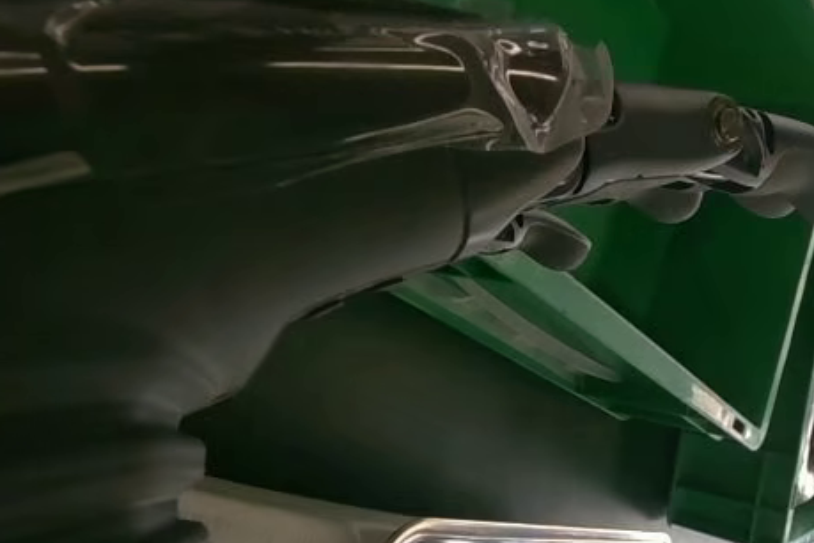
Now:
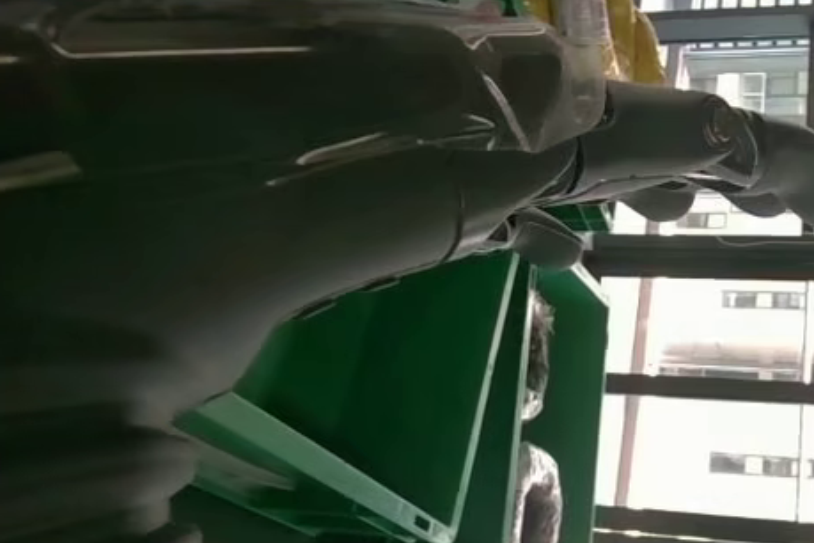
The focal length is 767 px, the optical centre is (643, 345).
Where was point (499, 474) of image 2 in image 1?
[803, 376]
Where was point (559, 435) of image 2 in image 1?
out of view
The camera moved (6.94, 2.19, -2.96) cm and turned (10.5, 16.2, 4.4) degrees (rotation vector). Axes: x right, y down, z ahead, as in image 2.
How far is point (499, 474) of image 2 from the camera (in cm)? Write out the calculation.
Match in image 1: (803, 376)
Lens distortion: small
With the camera's turn undone = (803, 376) rotated by (-10.5, -16.2, -4.4) degrees = (592, 514)
Disparity in x = 592 - 499 = 93 px
Pixels from centre = 592 - 643 = -51 px
Depth = (focal length * move right - pixels from centre * move ahead) / disparity = (767 * 6.94 - (-51) * (-2.96)) / 93 = (5322.98 - 150.96) / 93 = 5172.02 / 93 = 55.6 cm
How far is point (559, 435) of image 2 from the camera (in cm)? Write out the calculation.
Match in image 1: out of view, so can't triangulate
Estimated depth ≈ 77.1 cm
